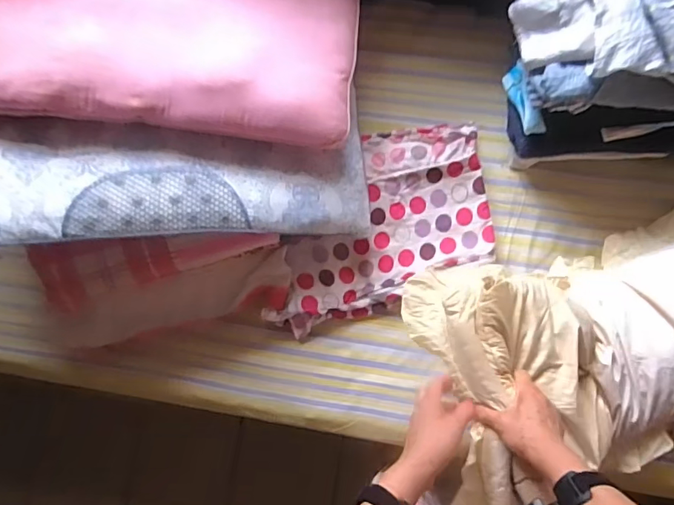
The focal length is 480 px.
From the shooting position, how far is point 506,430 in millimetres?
555

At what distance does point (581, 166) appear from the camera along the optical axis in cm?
79.3

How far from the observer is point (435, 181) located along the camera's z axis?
84.0 centimetres

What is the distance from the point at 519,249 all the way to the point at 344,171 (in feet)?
1.106

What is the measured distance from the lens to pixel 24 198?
0.754m

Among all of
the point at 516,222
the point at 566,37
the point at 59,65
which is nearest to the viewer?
the point at 566,37

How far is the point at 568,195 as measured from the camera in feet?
2.646

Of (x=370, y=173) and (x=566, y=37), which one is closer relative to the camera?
(x=566, y=37)

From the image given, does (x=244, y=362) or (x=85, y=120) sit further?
(x=244, y=362)

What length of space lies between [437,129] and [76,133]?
568 millimetres

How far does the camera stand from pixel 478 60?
887 mm

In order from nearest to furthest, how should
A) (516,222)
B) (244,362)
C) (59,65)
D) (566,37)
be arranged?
(566,37) < (59,65) < (516,222) < (244,362)

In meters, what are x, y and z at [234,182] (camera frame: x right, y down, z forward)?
(-0.150, -0.105, 0.773)

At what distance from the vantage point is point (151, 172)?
76.4 centimetres

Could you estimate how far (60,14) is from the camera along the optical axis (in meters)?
0.764

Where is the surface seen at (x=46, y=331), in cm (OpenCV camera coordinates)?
(-49.6, 14.1, 91.3)

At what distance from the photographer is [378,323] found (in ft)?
2.888

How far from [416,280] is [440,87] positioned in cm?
41.7

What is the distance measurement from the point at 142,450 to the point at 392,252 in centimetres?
102.2

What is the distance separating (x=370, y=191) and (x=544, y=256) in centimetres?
32.9

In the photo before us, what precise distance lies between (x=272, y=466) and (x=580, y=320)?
1.028m

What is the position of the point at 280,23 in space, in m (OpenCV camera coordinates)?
(-0.080, -0.346, 0.766)

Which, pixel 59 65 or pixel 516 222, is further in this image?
pixel 516 222
